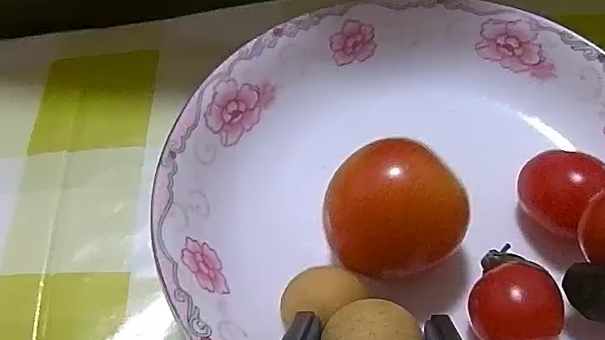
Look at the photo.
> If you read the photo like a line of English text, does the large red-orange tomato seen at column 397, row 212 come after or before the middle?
after
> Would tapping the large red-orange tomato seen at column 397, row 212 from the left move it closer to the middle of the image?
no
